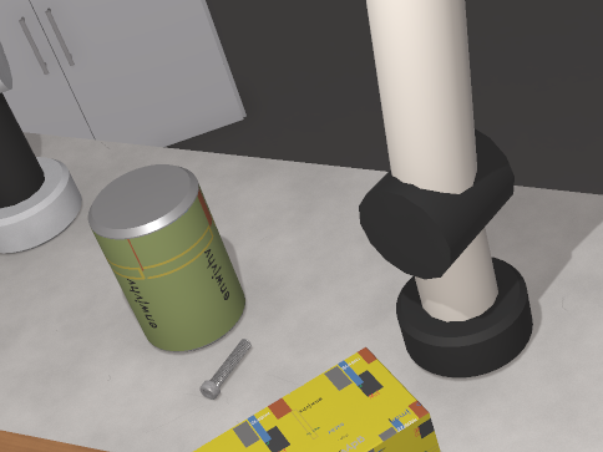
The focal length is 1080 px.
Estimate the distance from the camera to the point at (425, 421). 54.2 centimeters
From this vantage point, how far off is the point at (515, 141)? 233.3 centimeters
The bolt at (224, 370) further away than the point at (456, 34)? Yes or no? yes
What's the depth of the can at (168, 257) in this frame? 68.6 centimeters
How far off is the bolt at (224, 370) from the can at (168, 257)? 8.3 centimeters
